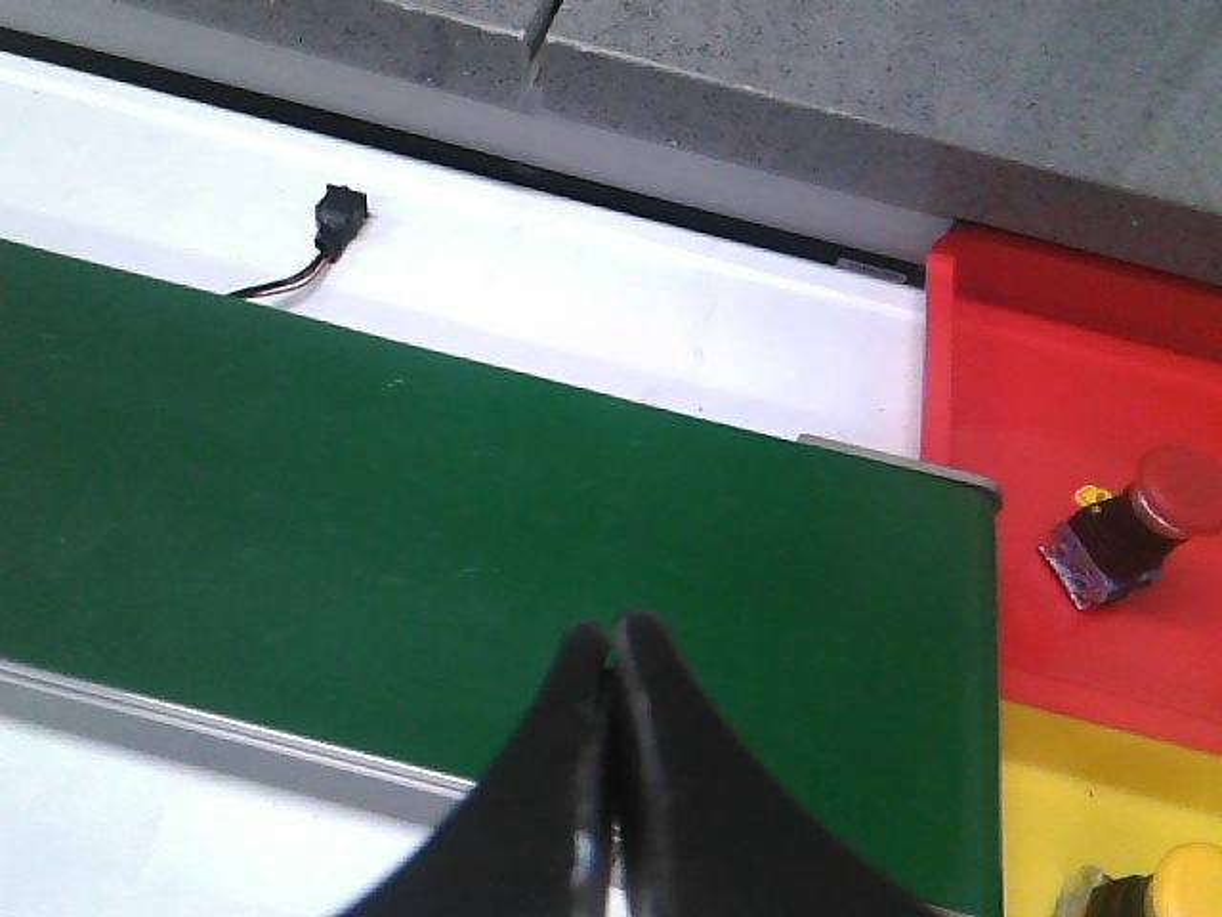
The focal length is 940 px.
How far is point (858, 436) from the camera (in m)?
0.443
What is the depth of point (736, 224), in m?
0.510
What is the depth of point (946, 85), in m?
0.450
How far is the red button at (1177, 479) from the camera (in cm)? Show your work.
True size: about 3.6 cm
Opposite edges: (1177, 446), (1177, 537)
Size in pixels = 537 - 446 = 91 px
Depth = focal length * true size / size in pixels = 940 * 3.6 / 91 = 37.2 cm
